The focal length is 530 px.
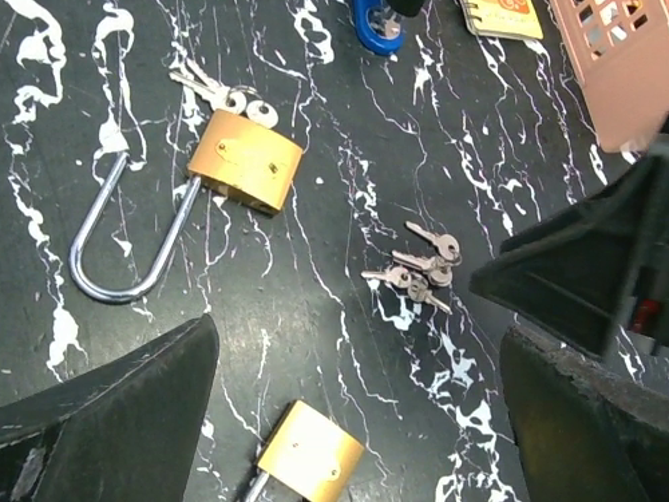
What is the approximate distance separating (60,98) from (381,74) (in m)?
0.210

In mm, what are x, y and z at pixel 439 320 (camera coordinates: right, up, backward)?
(69, -46, -343)

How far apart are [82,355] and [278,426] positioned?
0.103 m

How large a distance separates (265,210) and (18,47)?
15.6 cm

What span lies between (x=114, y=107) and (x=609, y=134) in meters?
0.399

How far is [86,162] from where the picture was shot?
0.285 m

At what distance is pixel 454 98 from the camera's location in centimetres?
40.7

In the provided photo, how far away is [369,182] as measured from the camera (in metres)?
0.353

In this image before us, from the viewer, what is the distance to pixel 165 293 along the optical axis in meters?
0.282

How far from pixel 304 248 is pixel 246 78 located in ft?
0.380

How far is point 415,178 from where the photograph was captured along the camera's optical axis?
1.210 ft

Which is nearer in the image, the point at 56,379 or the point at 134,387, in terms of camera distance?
the point at 134,387

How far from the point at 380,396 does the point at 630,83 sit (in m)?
0.339

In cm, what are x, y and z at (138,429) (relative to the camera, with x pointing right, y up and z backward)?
(-3.7, -3.4, -10.0)

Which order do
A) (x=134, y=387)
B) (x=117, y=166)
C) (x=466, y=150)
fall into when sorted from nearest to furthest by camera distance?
1. (x=134, y=387)
2. (x=117, y=166)
3. (x=466, y=150)

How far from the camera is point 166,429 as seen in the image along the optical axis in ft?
0.373

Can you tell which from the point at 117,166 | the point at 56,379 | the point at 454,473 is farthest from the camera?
the point at 454,473

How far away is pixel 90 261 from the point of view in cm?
27.2

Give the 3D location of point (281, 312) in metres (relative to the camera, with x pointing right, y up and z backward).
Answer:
(-0.030, -0.035, -0.303)

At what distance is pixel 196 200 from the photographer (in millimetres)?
303

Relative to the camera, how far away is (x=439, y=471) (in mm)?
312

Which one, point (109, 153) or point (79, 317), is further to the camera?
point (109, 153)
